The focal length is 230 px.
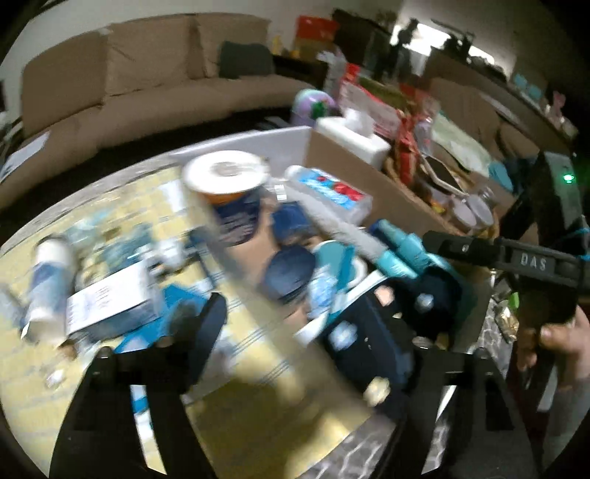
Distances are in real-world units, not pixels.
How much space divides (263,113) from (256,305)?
1112 millimetres

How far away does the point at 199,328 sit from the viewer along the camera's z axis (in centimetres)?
8.3

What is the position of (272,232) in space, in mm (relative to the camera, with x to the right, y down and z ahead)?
(-30, -8, 326)

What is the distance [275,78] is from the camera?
1198mm

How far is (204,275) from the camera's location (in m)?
0.267

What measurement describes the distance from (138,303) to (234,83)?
119.8cm

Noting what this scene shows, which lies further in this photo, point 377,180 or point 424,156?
point 424,156

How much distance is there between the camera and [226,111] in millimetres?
899

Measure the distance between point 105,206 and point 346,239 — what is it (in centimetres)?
35.8

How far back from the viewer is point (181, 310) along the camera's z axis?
0.206 m

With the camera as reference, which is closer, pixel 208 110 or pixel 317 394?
pixel 317 394

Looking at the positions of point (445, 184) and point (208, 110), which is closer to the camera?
point (445, 184)

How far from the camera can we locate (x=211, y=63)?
1.027 m

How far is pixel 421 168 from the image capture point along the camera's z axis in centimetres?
39.6

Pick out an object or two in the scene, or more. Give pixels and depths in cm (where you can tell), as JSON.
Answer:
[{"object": "yellow checked cloth", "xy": [122, 199], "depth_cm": 33.2}, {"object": "tumbler", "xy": [48, 280]}, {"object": "white carton", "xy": [107, 299], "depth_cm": 17.3}, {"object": "sofa", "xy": [148, 85], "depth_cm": 84.1}]

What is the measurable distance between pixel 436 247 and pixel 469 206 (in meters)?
0.371

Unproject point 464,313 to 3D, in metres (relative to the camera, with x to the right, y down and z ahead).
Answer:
(0.204, 0.090, 0.204)

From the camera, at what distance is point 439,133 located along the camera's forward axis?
3.507 ft
